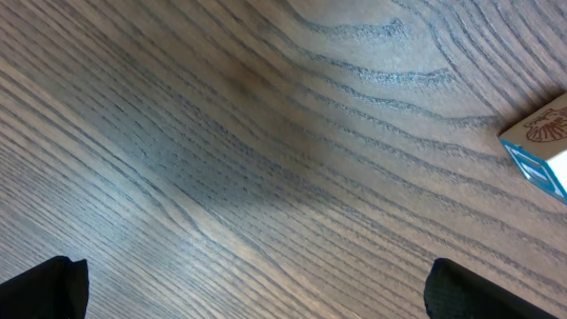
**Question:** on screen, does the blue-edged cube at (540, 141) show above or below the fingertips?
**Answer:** Above.

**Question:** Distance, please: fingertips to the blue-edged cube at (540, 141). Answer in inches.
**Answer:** Roughly 5.0 inches.

